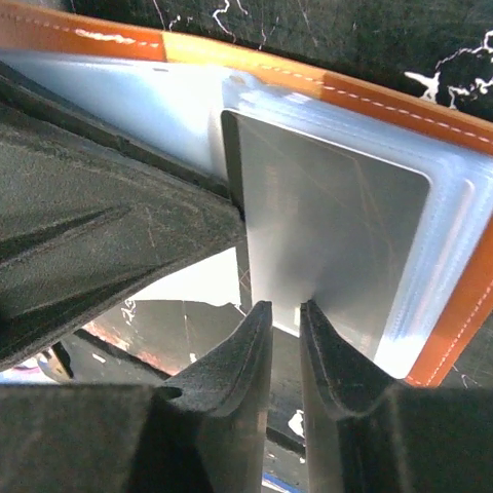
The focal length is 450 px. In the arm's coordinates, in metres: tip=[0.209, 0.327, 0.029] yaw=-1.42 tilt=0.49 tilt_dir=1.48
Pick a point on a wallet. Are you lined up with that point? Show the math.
Wallet: at (19, 26)
Where the gripper would land: (290, 299)
Error right in the image ≈ -0.082 m
Error up in the image ≈ 0.077 m
Image right, in the arm's axes = (cos(yaw), sin(yaw)) = (cos(-1.42), sin(-1.42)) = (0.150, -0.989)
Image up, in the arm's axes = (-sin(yaw), cos(yaw)) = (0.989, 0.150)
Move = error right × image right + error up × image up = -0.082 × (0.150, -0.989) + 0.077 × (0.989, 0.150) = (0.064, 0.093) m
New position = tip + move = (0.209, 0.327) + (0.064, 0.093) = (0.273, 0.420) m
Length of the move = √(0.064² + 0.093²) = 0.113 m
Lined up (within 0.02 m)? 0.113 ≥ 0.02, so no
